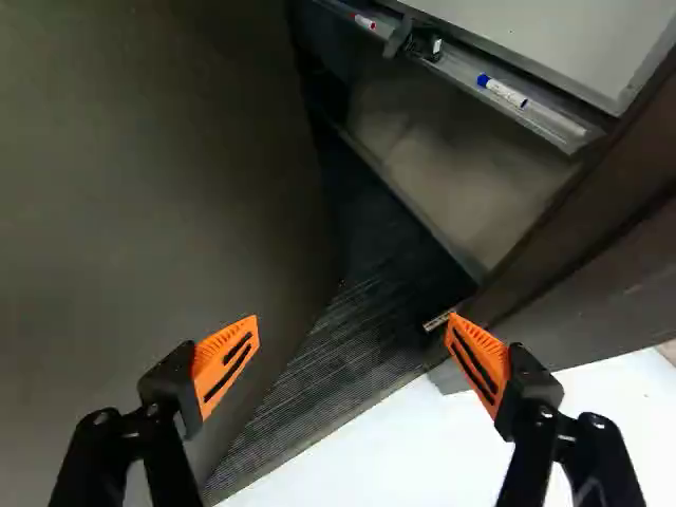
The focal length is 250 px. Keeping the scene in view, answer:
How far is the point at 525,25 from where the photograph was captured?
17.03 inches

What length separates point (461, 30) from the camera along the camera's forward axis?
535 mm

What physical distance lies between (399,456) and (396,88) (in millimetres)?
1362

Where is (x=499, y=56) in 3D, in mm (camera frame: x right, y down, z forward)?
(302, -411, 492)

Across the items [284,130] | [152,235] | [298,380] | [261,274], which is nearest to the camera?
[152,235]

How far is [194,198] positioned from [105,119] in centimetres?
12.4

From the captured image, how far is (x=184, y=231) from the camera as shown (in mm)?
357

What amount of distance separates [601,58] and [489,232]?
22.71 inches

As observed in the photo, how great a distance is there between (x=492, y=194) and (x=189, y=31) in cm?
86.4

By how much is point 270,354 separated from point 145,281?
496 millimetres

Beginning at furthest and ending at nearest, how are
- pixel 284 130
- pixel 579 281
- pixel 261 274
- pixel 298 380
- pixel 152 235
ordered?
pixel 298 380, pixel 261 274, pixel 284 130, pixel 152 235, pixel 579 281

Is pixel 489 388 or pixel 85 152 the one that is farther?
pixel 85 152

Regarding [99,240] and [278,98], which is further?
[278,98]

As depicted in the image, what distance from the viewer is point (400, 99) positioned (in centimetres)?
104.8

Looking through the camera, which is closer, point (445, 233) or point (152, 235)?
point (152, 235)

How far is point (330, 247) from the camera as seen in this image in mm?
810

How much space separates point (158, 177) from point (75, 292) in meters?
0.157

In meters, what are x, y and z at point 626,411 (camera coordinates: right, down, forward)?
(0.887, 0.471, 0.760)

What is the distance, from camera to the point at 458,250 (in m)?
1.005

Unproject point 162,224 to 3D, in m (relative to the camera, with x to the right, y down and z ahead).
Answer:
(-0.240, -0.050, 0.326)

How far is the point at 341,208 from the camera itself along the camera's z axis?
1260 millimetres

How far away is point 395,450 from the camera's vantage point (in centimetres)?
79.7

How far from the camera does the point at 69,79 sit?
204 mm
